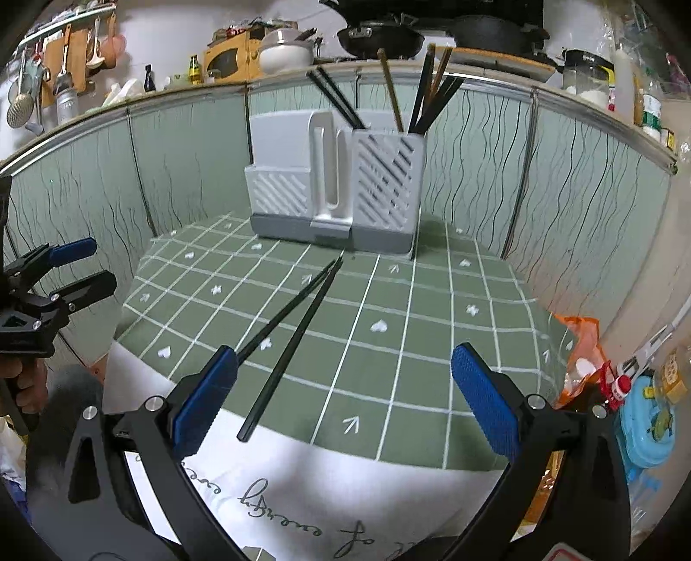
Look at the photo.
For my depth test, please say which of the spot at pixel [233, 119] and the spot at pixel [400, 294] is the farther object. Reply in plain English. Farther: the spot at pixel [233, 119]
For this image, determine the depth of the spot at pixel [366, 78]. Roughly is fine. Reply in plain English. Close to 22 in.
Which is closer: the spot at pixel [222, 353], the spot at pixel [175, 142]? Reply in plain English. The spot at pixel [222, 353] is the nearer one.
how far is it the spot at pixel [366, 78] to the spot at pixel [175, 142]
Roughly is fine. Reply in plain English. That's roughly 23 in.
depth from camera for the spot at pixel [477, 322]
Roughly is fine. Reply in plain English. Its depth is about 10 in.
